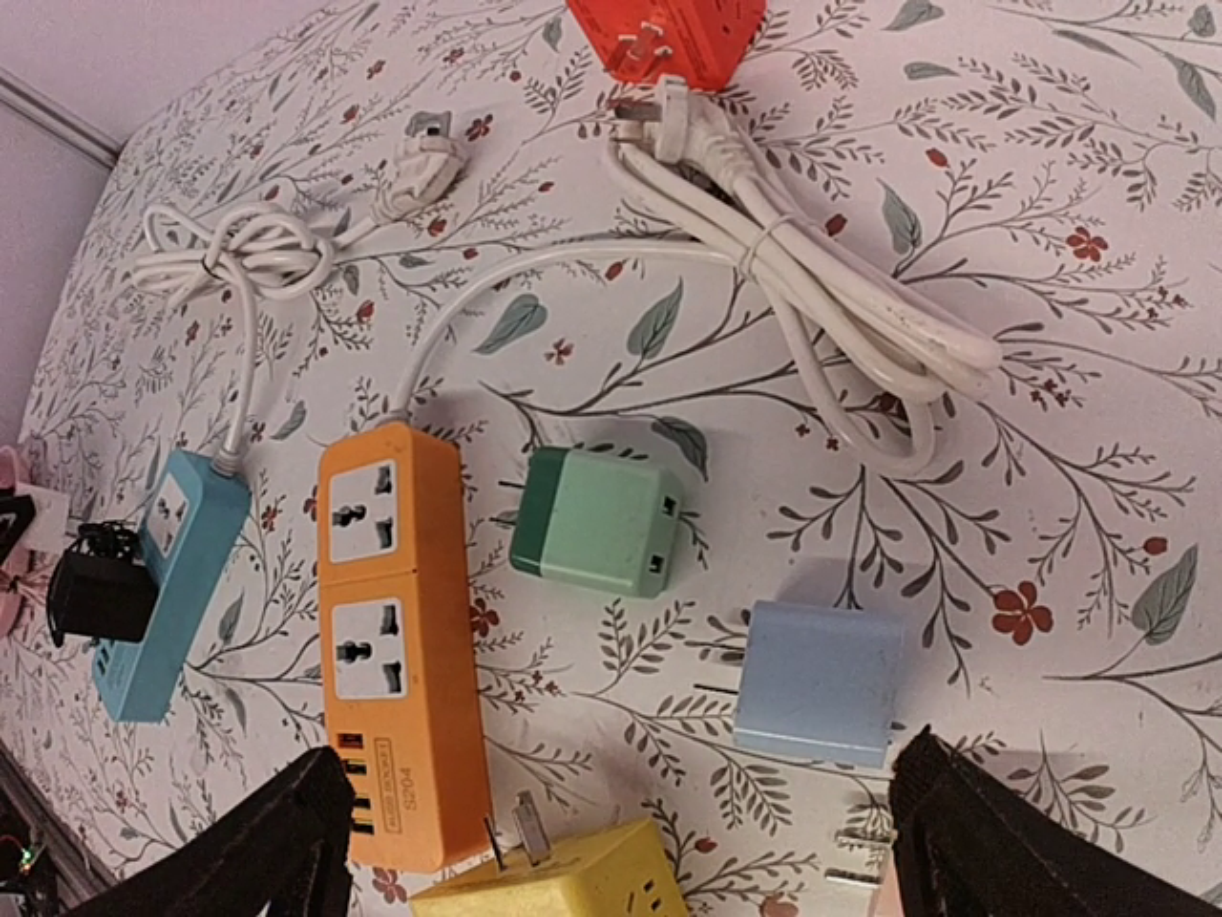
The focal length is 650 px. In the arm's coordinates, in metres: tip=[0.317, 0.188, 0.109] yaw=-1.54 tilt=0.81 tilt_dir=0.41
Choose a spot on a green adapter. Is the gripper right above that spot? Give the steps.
Green adapter: at (596, 526)
Spot straight below the gripper: (727, 728)
Offset right in the picture ≈ -0.036 m
Offset up in the picture ≈ 0.058 m
Picture right, in the arm's axes = (cos(yaw), sin(yaw)) = (cos(-1.54), sin(-1.54)) = (0.031, -1.000)
Picture up, in the arm's axes = (-sin(yaw), cos(yaw)) = (1.000, 0.031)
Move = offset right · picture right + offset up · picture up = -0.036 · (0.031, -1.000) + 0.058 · (1.000, 0.031) = (0.057, 0.038) m
Target = tip + move = (0.317, 0.188) + (0.057, 0.038) = (0.374, 0.226) m
Distance to move = √(0.057² + 0.038²) = 0.069 m
Lined up (within 0.02 m)? 0.069 ≥ 0.02, so no
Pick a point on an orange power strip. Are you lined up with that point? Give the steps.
Orange power strip: at (405, 730)
Spot straight below the gripper: (727, 728)
Offset right in the picture ≈ -0.103 m
Offset up in the picture ≈ -0.005 m
Picture right, in the arm's axes = (cos(yaw), sin(yaw)) = (cos(-1.54), sin(-1.54)) = (0.031, -1.000)
Picture up, in the arm's axes = (-sin(yaw), cos(yaw)) = (1.000, 0.031)
Move = offset right · picture right + offset up · picture up = -0.103 · (0.031, -1.000) + (-0.005) · (1.000, 0.031) = (-0.008, 0.103) m
Target = tip + move = (0.317, 0.188) + (-0.008, 0.103) = (0.309, 0.291) m
Distance to move = √((-0.008)² + 0.103²) = 0.103 m
Lined up (within 0.02 m)? 0.103 ≥ 0.02, so no
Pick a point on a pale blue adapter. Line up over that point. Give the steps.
Pale blue adapter: at (197, 511)
Spot straight below the gripper: (727, 728)
Offset right in the picture ≈ -0.245 m
Offset up in the picture ≈ 0.081 m
Picture right, in the arm's axes = (cos(yaw), sin(yaw)) = (cos(-1.54), sin(-1.54)) = (0.031, -1.000)
Picture up, in the arm's axes = (-sin(yaw), cos(yaw)) = (1.000, 0.031)
Move = offset right · picture right + offset up · picture up = -0.245 · (0.031, -1.000) + 0.081 · (1.000, 0.031) = (0.073, 0.248) m
Target = tip + move = (0.317, 0.188) + (0.073, 0.248) = (0.390, 0.436) m
Distance to move = √(0.073² + 0.248²) = 0.259 m
Lined up already (within 0.02 m)? 0.259 ≥ 0.02, so no
